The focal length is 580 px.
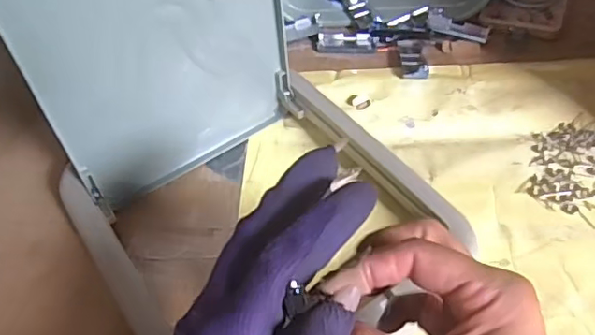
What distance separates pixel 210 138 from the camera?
47.3cm

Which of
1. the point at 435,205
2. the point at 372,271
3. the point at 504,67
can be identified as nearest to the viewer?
the point at 372,271

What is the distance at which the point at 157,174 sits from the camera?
1.490ft

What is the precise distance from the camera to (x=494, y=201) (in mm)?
416

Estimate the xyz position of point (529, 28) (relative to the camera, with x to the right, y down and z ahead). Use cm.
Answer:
(21.5, -12.8, 53.1)

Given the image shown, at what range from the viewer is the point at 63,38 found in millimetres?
338

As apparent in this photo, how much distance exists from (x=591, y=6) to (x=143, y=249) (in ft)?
1.550

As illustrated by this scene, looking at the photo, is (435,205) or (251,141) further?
(251,141)

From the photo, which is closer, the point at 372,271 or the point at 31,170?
the point at 372,271

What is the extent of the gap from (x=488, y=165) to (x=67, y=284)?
32.4 centimetres

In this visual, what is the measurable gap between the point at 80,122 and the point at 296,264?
22.0cm

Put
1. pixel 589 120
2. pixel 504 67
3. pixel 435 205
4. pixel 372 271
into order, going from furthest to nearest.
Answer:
1. pixel 504 67
2. pixel 589 120
3. pixel 435 205
4. pixel 372 271

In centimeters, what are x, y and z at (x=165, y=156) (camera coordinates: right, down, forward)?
(-10.4, -0.8, 45.3)

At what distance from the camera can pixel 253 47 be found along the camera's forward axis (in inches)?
17.26

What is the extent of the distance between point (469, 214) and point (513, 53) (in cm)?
18.7

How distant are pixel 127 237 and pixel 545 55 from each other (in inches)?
15.34

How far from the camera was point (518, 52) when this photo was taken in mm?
517

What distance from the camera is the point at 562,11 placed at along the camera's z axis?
533 millimetres

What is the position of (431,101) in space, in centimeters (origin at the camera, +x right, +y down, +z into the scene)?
(11.4, -5.6, 48.7)

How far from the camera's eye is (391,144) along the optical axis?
1.541 ft

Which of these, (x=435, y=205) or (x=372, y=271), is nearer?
(x=372, y=271)

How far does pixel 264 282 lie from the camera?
0.223 m

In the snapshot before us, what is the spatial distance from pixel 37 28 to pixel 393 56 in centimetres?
31.2
